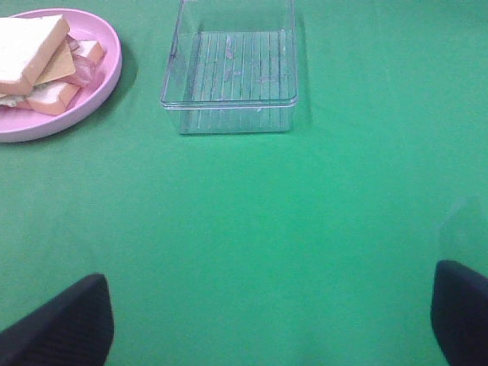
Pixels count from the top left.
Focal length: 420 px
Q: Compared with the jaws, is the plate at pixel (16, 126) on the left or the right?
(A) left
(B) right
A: A
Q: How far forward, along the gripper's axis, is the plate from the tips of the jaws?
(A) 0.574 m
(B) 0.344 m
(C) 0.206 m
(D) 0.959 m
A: B
